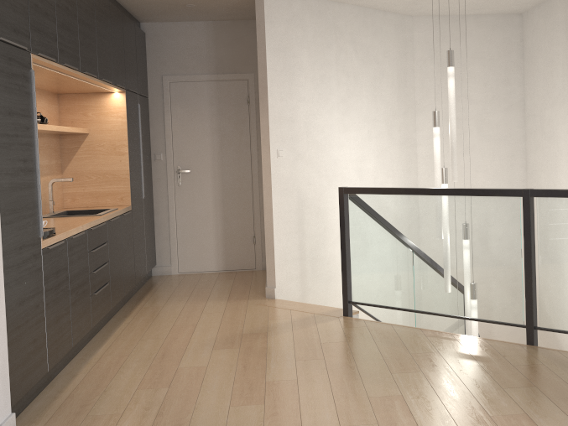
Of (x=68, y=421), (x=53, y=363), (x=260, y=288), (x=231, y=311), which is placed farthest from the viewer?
(x=260, y=288)

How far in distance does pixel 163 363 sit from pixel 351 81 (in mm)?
3594

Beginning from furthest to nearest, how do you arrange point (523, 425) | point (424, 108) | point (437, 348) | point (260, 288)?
point (424, 108) → point (260, 288) → point (437, 348) → point (523, 425)

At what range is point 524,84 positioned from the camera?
26.2 feet

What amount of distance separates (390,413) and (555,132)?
4.48 m

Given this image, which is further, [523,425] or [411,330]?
[411,330]

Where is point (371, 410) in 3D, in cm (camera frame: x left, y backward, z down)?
(-44, -373, 98)

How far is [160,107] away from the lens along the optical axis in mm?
8004

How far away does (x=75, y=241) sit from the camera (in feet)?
16.3

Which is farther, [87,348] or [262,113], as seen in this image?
[262,113]

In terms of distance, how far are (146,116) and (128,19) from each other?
113 cm

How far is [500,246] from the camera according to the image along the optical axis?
15.8 ft

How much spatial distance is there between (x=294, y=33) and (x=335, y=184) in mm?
1466

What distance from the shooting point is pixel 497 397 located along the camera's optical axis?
3.80 metres

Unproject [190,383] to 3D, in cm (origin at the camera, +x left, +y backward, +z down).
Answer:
(53, -434, 97)

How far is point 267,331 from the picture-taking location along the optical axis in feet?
17.8

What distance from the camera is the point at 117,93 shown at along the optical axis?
22.2 feet

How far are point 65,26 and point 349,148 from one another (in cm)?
317

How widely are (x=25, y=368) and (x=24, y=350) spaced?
0.31 feet

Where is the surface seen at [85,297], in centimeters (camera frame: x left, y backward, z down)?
(134, -517, 57)

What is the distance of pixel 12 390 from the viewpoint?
376cm

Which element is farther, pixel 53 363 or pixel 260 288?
pixel 260 288

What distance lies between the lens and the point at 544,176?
7.56 metres
